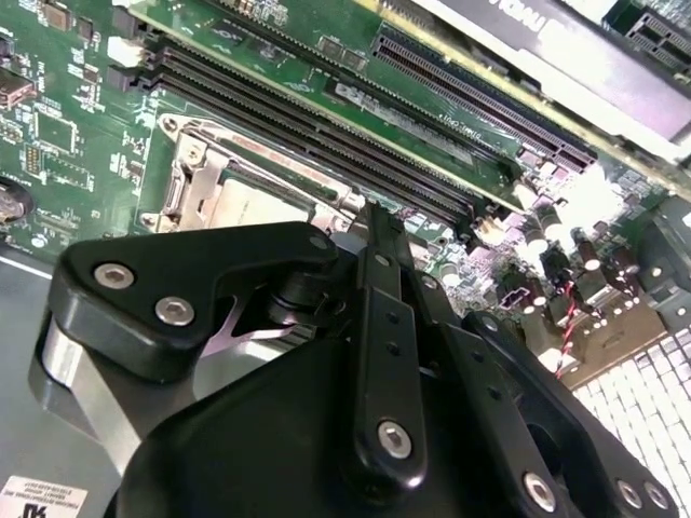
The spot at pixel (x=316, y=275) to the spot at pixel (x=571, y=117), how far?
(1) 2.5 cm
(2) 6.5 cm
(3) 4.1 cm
2
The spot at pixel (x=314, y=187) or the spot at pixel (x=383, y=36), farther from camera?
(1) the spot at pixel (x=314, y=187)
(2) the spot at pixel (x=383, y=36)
1
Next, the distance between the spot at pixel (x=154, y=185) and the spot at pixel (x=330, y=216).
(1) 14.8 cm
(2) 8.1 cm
2
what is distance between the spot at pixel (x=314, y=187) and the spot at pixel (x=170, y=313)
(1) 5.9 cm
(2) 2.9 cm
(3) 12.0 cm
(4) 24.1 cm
3
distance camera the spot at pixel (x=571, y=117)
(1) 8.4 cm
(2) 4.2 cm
1
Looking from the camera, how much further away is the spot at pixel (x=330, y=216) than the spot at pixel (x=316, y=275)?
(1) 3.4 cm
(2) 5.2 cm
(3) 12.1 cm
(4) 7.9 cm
4
